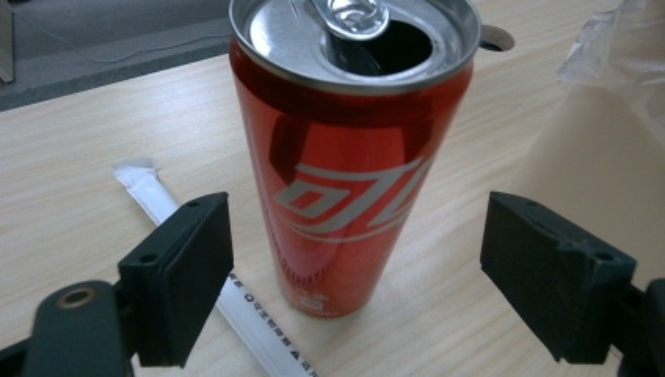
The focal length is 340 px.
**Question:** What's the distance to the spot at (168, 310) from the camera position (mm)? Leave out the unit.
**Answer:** 66

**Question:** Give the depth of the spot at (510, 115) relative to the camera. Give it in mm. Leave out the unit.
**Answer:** 279

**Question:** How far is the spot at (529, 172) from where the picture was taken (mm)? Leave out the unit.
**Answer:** 181

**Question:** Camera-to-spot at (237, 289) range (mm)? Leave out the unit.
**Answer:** 183

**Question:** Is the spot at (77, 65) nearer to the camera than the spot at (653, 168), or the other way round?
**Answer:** spot at (653, 168)

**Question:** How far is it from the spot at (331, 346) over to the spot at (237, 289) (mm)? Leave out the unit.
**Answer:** 58

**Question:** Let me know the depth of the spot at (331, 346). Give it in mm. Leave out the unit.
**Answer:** 170

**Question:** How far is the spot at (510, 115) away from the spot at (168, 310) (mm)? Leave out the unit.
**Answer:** 291

